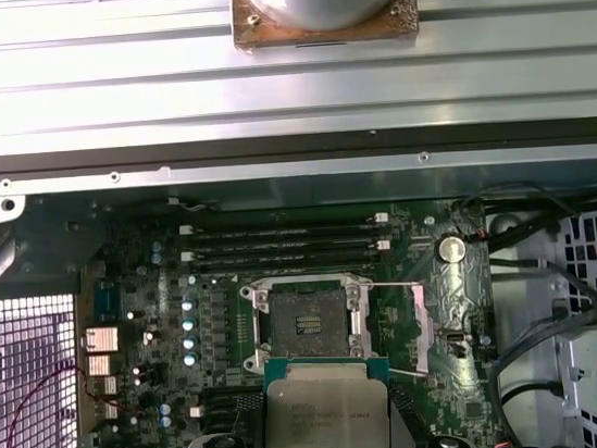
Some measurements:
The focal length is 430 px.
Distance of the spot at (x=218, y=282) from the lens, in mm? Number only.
335
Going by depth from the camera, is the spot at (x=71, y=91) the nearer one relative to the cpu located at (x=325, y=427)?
no
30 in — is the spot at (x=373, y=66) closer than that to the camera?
yes
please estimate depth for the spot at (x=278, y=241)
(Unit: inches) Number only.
13.2
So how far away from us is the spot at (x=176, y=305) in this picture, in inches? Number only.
13.1
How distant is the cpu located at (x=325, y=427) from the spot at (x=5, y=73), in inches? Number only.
15.7
